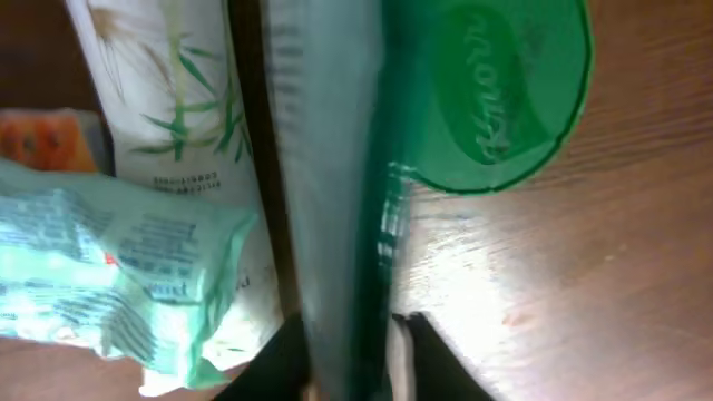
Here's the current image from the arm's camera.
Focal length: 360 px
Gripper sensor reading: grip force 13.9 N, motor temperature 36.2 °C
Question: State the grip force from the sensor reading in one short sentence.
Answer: The grip force is 13.9 N.

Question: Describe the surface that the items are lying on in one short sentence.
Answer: The items are lying on a brown, wood-grained surface.

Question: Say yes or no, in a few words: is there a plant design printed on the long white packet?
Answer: Yes, green stems and leaves.

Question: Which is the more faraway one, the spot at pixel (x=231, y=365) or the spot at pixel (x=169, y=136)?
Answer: spot at pixel (x=231, y=365)

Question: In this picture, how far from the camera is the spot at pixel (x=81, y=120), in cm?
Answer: 13.8

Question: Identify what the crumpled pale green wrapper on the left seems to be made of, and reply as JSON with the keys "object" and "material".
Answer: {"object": "crumpled pale green wrapper", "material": "thin plastic film"}

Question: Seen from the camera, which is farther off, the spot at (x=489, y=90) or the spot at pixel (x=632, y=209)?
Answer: spot at pixel (x=632, y=209)

